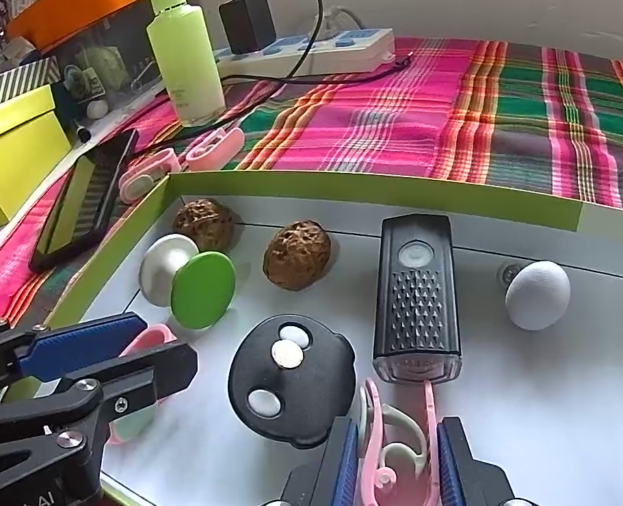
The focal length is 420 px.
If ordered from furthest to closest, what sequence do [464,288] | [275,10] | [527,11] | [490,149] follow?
[275,10] > [527,11] > [490,149] > [464,288]

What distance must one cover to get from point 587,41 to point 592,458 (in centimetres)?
51.0

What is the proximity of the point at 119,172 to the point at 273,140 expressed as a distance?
131 mm

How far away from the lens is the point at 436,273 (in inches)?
5.45

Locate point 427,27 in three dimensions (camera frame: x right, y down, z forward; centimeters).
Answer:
(13.4, -30.2, 48.3)

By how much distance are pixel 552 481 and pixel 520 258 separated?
0.092m

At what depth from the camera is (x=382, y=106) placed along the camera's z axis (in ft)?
0.988

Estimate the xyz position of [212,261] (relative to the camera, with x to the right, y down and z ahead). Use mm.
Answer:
(-40, 3, 167)

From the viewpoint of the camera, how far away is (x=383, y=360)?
0.123 meters

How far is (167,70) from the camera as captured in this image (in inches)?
13.08

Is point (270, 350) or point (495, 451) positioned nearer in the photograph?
point (495, 451)

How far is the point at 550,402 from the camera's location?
11.5 centimetres

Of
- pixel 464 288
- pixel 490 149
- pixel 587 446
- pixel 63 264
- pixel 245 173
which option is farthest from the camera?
pixel 63 264

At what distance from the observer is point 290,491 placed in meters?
0.081

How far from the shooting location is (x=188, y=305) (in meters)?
0.167

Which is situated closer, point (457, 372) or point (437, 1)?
point (457, 372)

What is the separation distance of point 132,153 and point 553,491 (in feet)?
1.254

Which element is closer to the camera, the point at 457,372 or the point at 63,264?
the point at 457,372

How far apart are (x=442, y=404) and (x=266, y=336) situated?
6.3 centimetres

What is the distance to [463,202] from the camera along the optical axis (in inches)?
6.12

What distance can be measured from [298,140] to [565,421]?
0.778ft

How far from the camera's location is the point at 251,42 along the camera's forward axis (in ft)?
1.373

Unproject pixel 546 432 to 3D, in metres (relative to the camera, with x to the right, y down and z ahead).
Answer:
(0.073, 0.055, 0.108)
